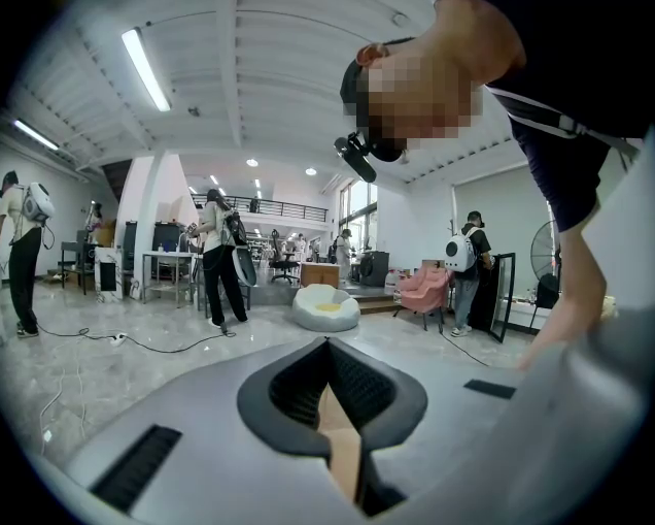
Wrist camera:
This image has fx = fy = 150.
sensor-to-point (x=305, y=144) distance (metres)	2.5
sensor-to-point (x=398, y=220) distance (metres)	3.9
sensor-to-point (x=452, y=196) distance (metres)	2.6
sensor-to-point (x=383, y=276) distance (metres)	3.9
